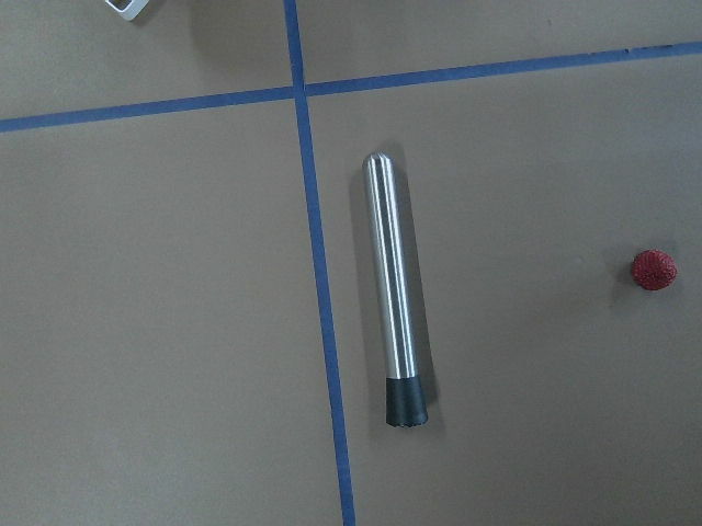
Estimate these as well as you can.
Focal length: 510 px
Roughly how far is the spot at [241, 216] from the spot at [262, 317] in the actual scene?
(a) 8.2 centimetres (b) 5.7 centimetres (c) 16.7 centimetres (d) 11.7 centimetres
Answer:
(a)
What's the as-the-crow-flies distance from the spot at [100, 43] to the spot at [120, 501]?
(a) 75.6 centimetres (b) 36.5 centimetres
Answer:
(b)
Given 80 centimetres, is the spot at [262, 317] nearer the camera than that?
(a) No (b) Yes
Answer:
(b)
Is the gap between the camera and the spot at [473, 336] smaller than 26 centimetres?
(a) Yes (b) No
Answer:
(b)
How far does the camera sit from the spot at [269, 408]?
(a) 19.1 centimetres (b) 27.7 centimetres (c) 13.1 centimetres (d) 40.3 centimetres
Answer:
(d)
